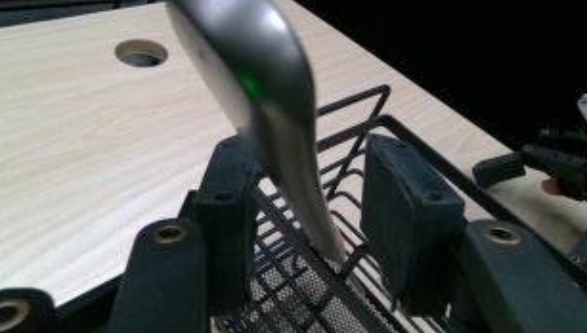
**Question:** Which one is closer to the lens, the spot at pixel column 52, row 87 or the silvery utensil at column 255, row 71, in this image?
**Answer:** the silvery utensil at column 255, row 71

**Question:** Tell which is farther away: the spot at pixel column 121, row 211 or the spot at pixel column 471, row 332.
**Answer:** the spot at pixel column 121, row 211

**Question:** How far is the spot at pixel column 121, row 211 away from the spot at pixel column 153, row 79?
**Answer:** 148 mm

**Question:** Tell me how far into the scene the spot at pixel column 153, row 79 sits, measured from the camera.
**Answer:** 368 mm

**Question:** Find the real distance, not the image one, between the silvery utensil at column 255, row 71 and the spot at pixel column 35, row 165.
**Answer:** 286 mm

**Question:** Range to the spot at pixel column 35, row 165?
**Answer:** 274 mm

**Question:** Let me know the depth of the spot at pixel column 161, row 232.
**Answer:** 72 mm

